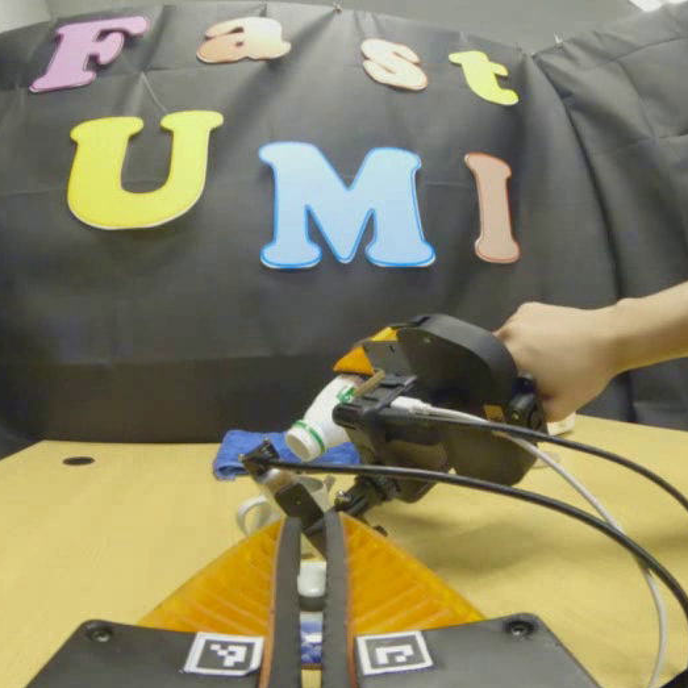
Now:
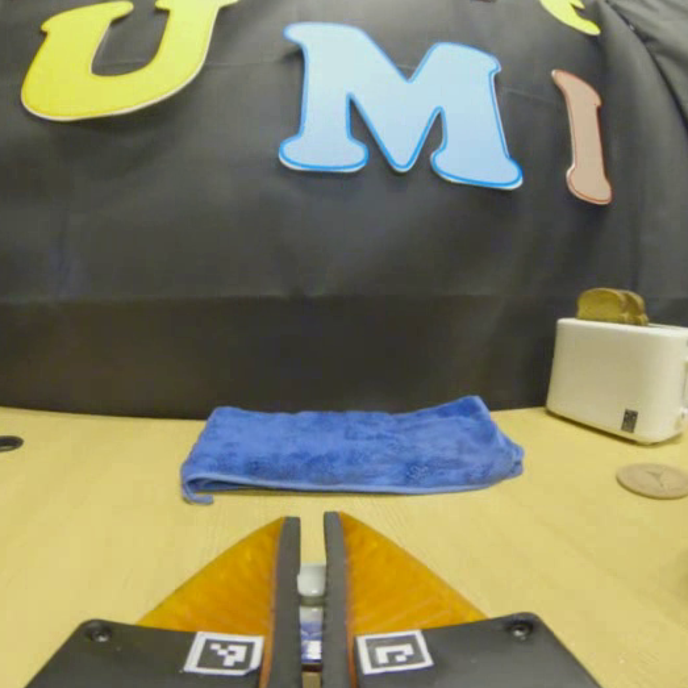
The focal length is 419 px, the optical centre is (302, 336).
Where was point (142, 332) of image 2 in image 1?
[175, 382]
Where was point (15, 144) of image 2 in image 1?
[69, 241]
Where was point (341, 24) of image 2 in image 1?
[299, 141]
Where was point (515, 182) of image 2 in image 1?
[429, 260]
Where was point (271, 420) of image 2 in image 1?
[269, 439]
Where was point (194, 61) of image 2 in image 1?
[197, 182]
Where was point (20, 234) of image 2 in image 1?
[80, 314]
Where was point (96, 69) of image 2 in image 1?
[125, 184]
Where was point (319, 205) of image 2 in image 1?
[290, 290]
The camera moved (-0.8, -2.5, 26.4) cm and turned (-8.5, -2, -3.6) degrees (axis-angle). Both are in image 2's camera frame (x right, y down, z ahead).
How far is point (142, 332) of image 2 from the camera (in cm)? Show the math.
Match in image 1: (175, 382)
Lens distortion: too large to triangulate
Depth ≈ 53.0 cm
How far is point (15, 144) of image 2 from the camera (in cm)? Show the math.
Match in image 1: (69, 241)
Lens distortion: too large to triangulate
Depth ≈ 45.3 cm
